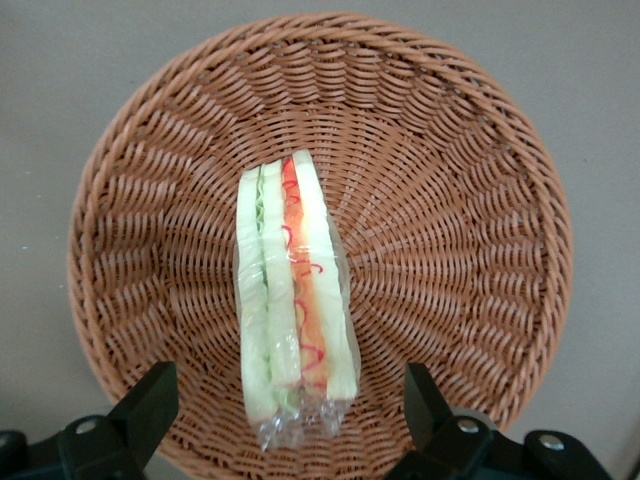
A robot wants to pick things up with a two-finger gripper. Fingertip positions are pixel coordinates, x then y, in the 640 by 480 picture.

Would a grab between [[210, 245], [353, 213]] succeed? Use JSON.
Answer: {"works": true}

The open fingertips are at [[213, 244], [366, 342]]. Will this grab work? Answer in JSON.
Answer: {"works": false, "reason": "slips"}

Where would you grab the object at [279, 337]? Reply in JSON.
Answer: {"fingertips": [[214, 301], [364, 259]]}

